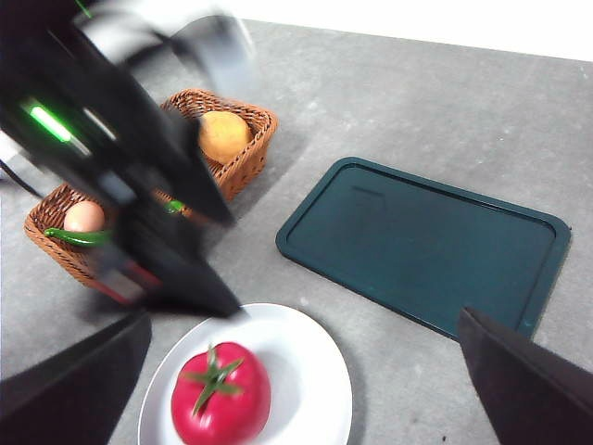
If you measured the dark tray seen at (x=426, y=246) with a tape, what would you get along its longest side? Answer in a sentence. The estimate for the length of the dark tray seen at (x=426, y=246) is 26.7 centimetres.
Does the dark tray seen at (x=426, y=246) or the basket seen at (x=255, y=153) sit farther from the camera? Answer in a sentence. Of the dark tray seen at (x=426, y=246) and the basket seen at (x=255, y=153), the one with the larger depth is the basket.
